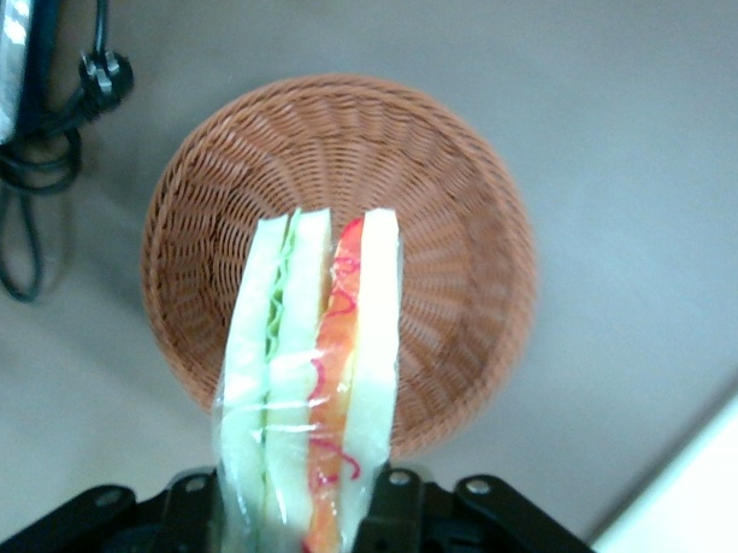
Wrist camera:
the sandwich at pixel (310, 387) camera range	12.3 cm.
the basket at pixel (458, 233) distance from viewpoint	37.0 cm.
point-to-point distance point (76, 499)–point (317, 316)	7.2 cm.
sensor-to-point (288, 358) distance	12.9 cm.
